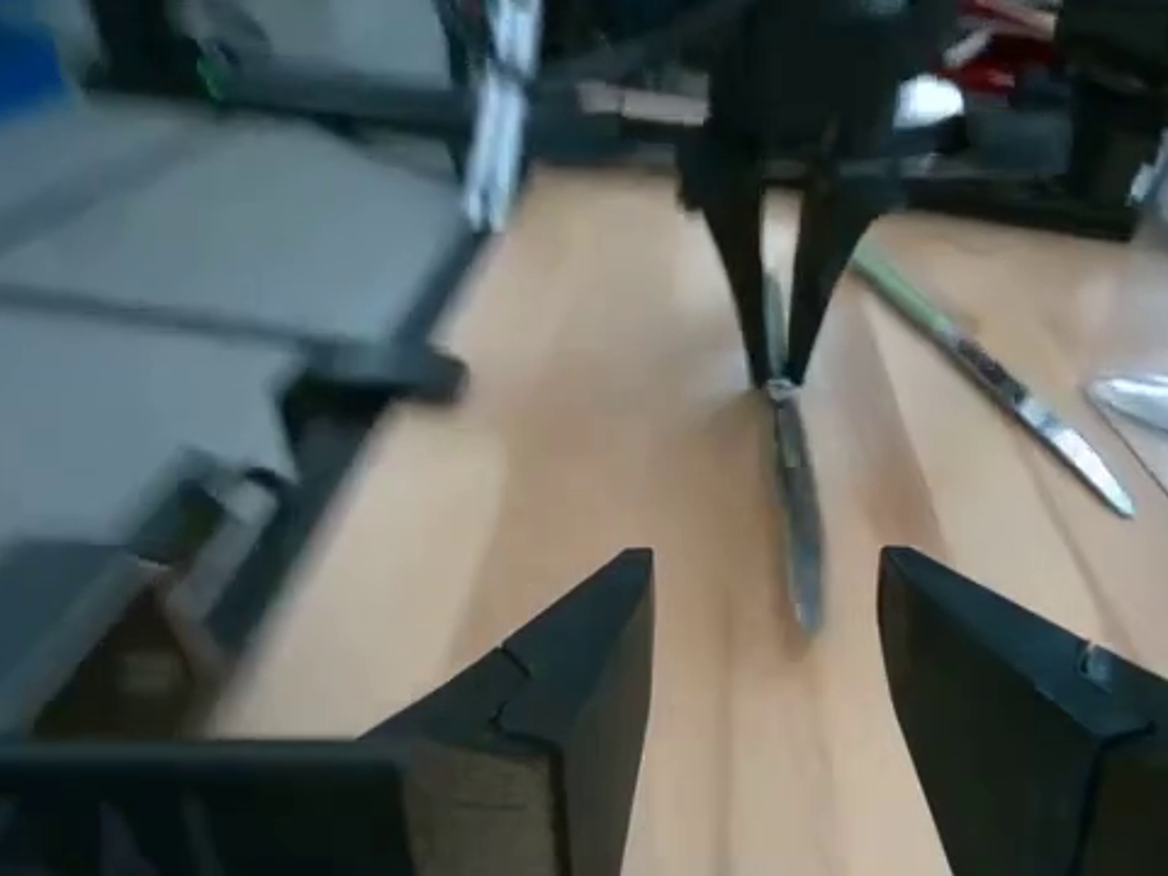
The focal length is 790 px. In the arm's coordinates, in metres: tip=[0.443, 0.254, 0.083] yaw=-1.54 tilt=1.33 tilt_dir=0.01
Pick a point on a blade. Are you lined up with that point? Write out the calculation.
Blade: at (794, 526)
Spot straight below the gripper: below the picture
Gap right in the picture ≈ 0.026 m
Gap up in the picture ≈ 0.106 m
Picture right, in the arm's axes = (cos(yaw), sin(yaw)) = (cos(-1.54), sin(-1.54)) = (0.031, -1.000)
Picture up, in the arm's axes = (-sin(yaw), cos(yaw)) = (1.000, 0.031)
Move = gap right * picture right + gap up * picture up = 0.026 * (0.031, -1.000) + 0.106 * (1.000, 0.031) = (0.107, -0.023) m
New position = tip + move = (0.443, 0.254) + (0.107, -0.023) = (0.550, 0.231) m
Length of the move = sqrt(0.107^2 + (-0.023)^2) = 0.109 m
Lined up (within 0.02 m)? 0.109 >= 0.02, so no
